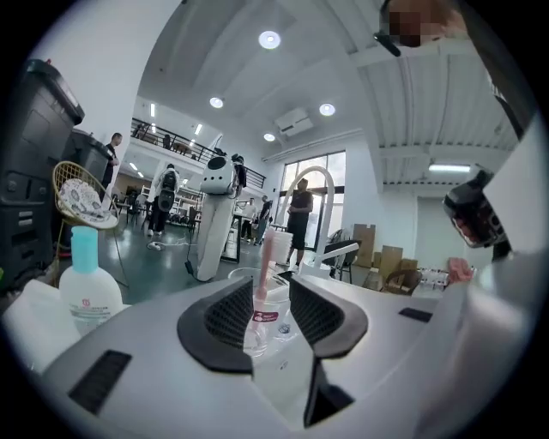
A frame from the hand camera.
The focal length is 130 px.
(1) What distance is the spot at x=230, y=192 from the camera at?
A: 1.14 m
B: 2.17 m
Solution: A
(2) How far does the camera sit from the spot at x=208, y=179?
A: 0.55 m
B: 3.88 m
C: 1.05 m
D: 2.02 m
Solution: C
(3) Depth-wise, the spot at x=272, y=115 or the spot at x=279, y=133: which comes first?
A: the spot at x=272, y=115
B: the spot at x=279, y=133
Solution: A
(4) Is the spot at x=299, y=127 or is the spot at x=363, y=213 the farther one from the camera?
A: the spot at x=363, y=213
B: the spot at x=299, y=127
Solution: B
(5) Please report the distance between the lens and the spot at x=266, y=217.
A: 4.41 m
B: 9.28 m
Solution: A
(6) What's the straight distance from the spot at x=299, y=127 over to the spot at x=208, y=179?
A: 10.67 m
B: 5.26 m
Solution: B
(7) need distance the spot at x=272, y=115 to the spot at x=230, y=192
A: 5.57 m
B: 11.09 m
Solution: A
